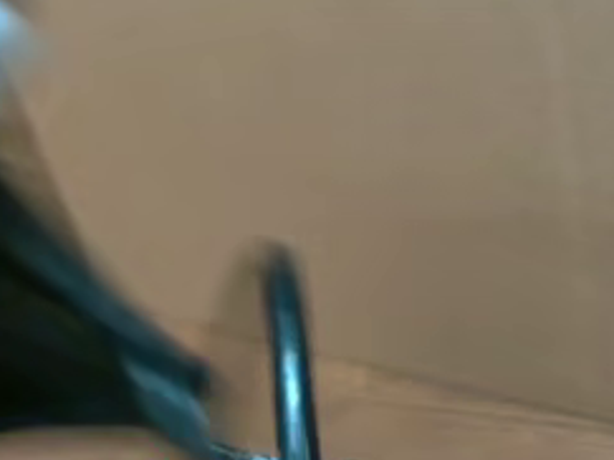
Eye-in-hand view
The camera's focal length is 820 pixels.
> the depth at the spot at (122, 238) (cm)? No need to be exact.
The depth is 104 cm.
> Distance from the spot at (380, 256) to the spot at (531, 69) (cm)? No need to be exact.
Just about 26 cm.
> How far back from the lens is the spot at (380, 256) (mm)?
Estimated at 783 mm.
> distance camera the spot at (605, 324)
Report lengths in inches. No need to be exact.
The depth is 27 in.
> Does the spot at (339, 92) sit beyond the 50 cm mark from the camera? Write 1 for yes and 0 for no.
1
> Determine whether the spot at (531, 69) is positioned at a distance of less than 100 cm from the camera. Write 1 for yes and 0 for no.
1
